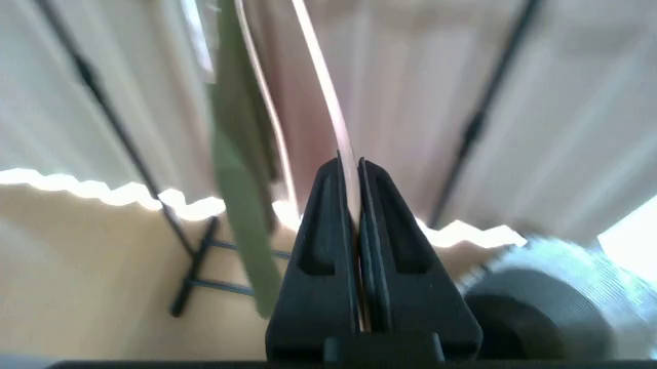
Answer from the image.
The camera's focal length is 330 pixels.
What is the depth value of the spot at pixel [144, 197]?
1.29 meters
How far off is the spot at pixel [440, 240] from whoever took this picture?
1.25 meters
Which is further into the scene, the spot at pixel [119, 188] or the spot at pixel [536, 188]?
the spot at pixel [119, 188]
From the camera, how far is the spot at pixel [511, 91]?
0.85 meters
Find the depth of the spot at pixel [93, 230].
1.21 meters
